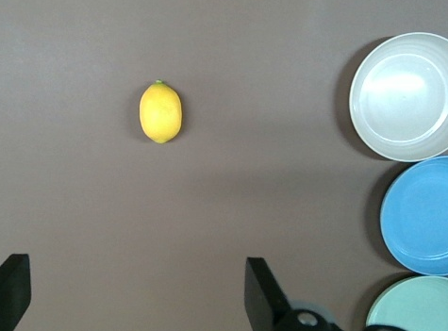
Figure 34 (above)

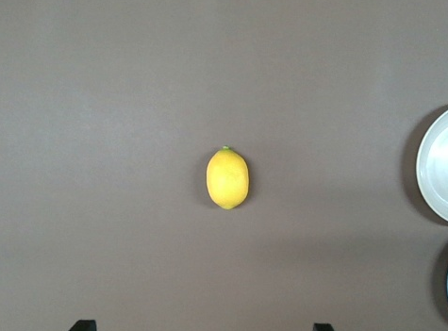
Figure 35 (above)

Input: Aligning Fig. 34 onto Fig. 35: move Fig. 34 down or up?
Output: down
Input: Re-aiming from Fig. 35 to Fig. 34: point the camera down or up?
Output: down
